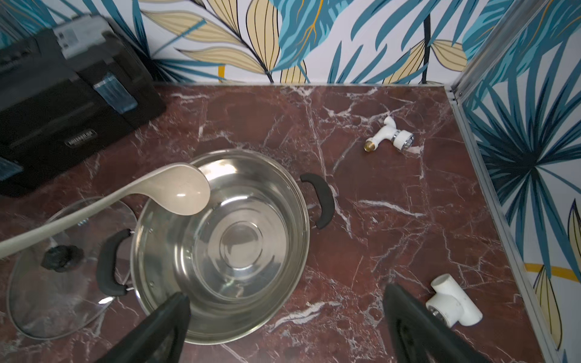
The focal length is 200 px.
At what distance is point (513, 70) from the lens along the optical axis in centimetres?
43.9

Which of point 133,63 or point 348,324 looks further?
point 133,63

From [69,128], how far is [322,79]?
24.57 inches

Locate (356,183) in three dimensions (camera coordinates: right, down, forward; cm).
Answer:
(15.6, 1.0, 44.6)

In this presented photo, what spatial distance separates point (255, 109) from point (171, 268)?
395 mm

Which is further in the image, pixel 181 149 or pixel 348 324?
pixel 181 149

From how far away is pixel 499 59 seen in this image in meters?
0.474

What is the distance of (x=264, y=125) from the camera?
52.8 cm

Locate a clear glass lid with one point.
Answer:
(56, 283)

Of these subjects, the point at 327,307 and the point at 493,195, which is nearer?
the point at 327,307

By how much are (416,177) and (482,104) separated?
11.14 inches

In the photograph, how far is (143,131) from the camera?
544 mm

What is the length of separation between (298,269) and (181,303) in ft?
0.682

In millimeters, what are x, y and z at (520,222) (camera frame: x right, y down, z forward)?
(478, 84, 414)

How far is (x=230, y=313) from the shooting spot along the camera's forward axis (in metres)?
0.314

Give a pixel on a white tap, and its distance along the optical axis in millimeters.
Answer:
(391, 135), 466 millimeters

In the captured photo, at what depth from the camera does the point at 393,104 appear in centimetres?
53.4

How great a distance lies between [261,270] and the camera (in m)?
0.381

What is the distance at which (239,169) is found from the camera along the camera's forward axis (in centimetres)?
37.4
